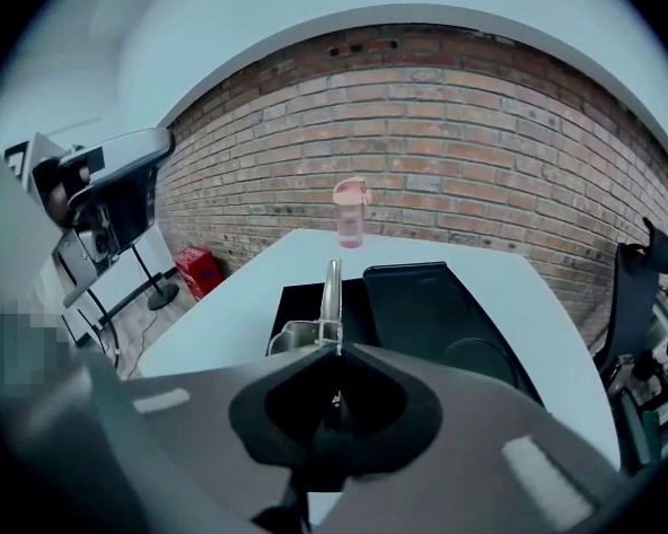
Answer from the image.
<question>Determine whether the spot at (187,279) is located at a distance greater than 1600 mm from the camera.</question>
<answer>no</answer>
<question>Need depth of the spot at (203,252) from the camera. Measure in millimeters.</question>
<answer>The camera is 1082 mm from the spot at (203,252).</answer>
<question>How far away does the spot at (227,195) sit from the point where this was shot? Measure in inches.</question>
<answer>Around 33.3 in.</answer>
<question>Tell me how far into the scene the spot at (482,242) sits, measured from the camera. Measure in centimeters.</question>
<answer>It's about 50.4 cm away.</answer>
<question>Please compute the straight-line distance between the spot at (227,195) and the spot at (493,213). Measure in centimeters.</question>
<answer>About 125.7 cm.</answer>
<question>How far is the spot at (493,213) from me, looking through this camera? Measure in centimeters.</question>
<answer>I'd estimate 44.0 cm.</answer>
